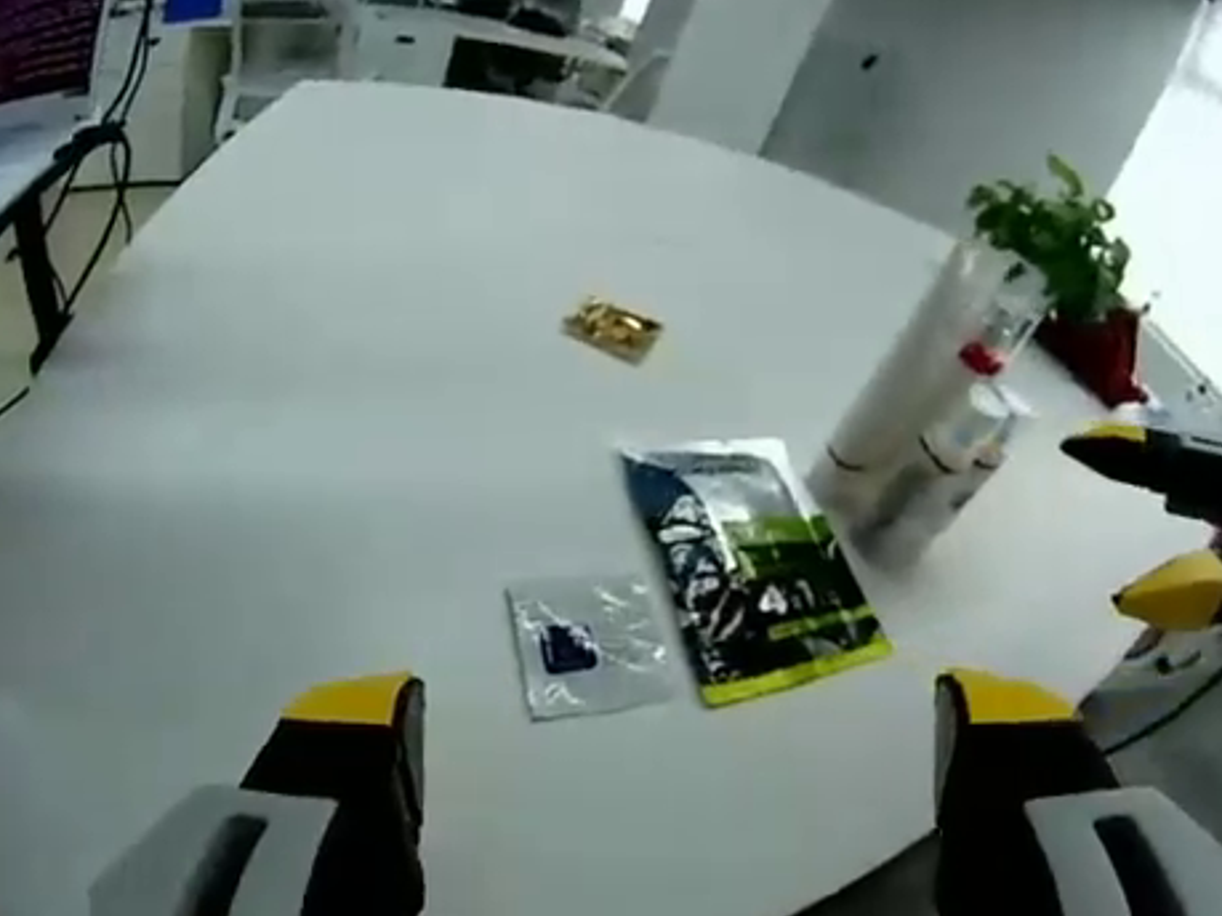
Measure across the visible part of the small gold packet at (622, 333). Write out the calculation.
Physical span ≈ 6.4 cm
Edges: (573, 314), (653, 345)
Apparent span = √((653 − 573)² + (345 − 314)²) = 86 px
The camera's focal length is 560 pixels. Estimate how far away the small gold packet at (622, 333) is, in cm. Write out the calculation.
Depth = focal length × physical span / apparent span = 560 × 6.4 / 86 = 41.7 cm
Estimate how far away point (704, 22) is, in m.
2.277
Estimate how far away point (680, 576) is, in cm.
26.8
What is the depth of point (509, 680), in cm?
20.1
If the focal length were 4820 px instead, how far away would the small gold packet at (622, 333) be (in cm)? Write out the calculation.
Depth = focal length × physical span / apparent span = 4820 × 6.4 / 86 = 358.7 cm
